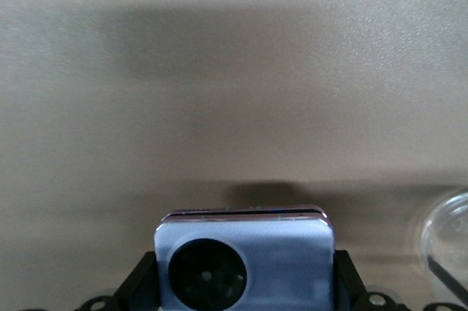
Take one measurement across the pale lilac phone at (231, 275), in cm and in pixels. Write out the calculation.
Actual size ≈ 7.3 cm
Edge pixels: (159, 277), (331, 273)
Size in pixels = √((331 - 159)² + (277 - 273)²) = 172 px
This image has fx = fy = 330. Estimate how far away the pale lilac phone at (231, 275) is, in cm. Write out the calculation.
Depth = focal length × actual size / size in pixels = 330 × 7.3 / 172 = 14.0 cm
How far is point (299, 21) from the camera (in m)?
0.152
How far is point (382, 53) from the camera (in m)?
0.154
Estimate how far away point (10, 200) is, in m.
0.188
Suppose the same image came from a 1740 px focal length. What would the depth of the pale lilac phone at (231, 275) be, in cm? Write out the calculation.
Depth = focal length × actual size / size in pixels = 1740 × 7.3 / 172 = 73.8 cm
